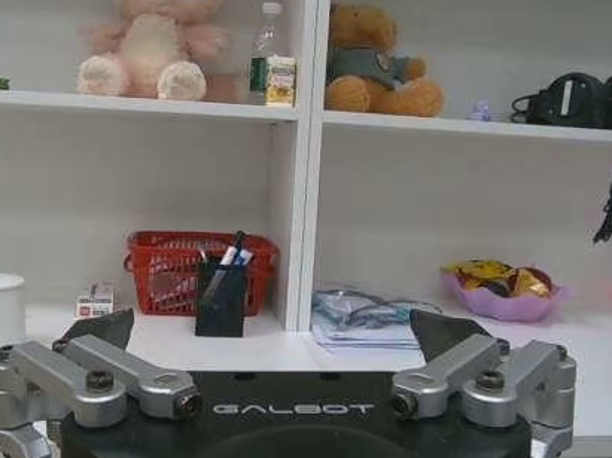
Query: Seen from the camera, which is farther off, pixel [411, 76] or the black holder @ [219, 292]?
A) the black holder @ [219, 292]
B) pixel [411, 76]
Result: B
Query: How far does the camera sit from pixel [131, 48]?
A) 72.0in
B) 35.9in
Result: B
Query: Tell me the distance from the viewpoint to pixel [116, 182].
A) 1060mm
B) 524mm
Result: A
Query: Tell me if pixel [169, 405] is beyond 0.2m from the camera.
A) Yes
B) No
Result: B
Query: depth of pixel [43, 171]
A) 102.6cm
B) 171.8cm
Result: A
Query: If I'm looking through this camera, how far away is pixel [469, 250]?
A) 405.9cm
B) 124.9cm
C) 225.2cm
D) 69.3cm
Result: B
